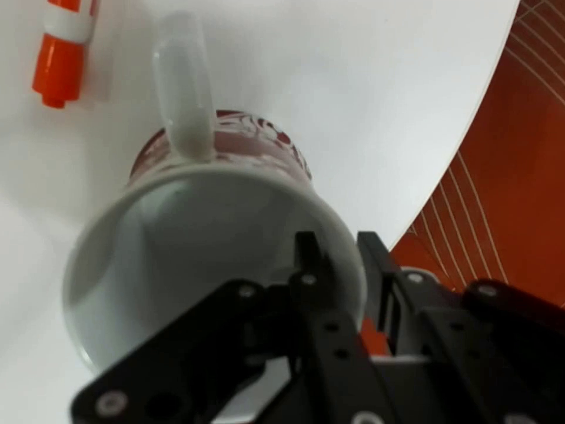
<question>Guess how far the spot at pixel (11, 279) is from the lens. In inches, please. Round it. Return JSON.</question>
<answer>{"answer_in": 9}</answer>
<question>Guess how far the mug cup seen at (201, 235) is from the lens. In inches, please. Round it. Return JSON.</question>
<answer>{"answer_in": 9}</answer>
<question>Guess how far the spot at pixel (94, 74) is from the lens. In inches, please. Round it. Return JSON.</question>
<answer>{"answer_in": 7}</answer>
